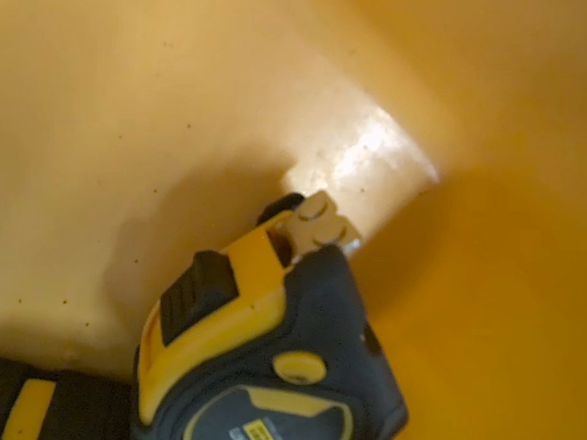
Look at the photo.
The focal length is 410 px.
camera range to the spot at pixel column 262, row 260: 8.7 centimetres
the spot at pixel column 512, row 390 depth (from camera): 10.5 centimetres
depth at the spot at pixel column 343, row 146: 10.5 centimetres
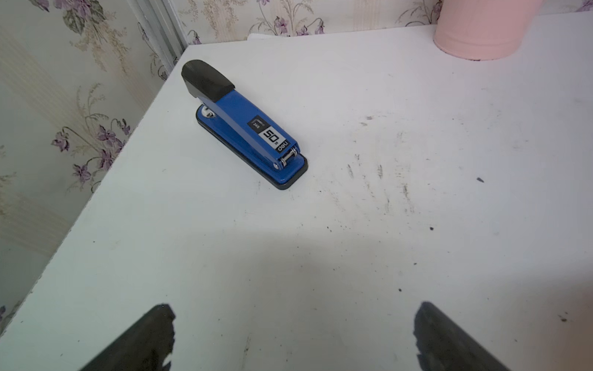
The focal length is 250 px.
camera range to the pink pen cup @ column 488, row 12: 24.0 centimetres
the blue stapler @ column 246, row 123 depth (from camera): 21.0 centimetres
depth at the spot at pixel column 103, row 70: 32.2 centimetres
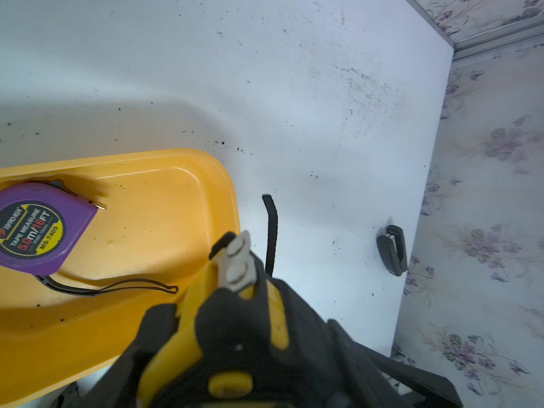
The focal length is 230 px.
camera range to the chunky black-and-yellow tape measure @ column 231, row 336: 6.4 centimetres
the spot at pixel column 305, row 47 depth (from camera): 33.3 centimetres
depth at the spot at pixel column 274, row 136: 32.4 centimetres
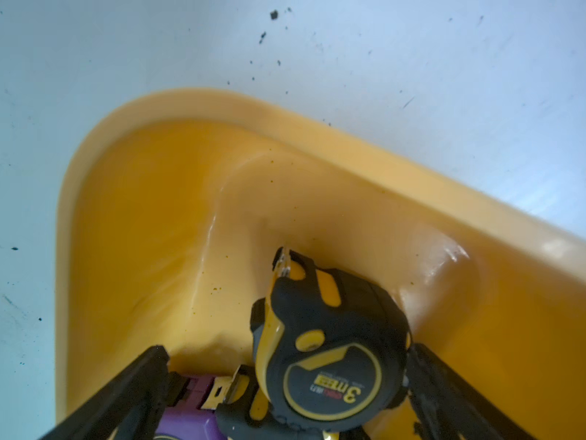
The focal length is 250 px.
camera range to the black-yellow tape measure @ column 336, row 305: 9.5 centimetres
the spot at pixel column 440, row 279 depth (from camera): 11.0 centimetres
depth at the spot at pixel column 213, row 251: 13.6 centimetres
